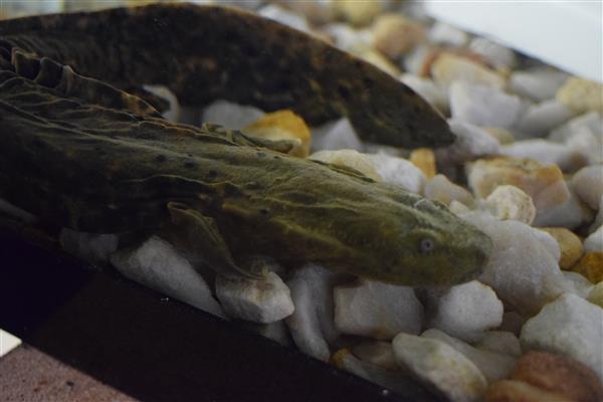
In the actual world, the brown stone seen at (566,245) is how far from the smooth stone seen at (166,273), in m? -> They're about 0.159 meters apart.
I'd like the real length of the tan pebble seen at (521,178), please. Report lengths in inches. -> Roughly 1.7 inches.
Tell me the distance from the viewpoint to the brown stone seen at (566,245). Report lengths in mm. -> The camera is 418 millimeters from the brown stone seen at (566,245).
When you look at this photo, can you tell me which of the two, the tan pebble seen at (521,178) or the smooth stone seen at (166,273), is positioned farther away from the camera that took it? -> Farther: the tan pebble
